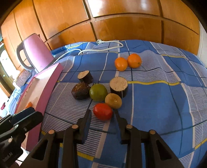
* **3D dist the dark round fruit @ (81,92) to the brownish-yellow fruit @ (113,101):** 3 inches
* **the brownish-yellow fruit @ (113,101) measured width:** 1 inch
